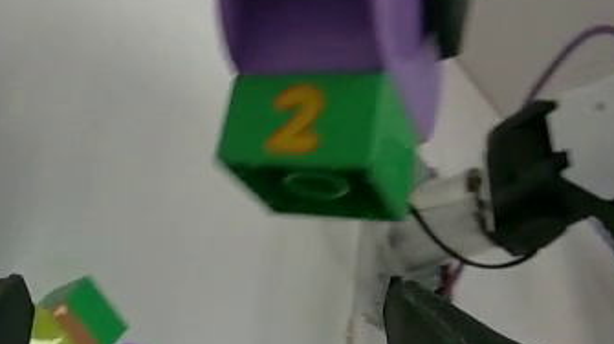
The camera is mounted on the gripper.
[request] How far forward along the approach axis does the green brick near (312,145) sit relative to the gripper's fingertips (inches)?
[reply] approx. 0.4 in
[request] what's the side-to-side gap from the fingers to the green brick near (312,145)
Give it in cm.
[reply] right 2.1 cm
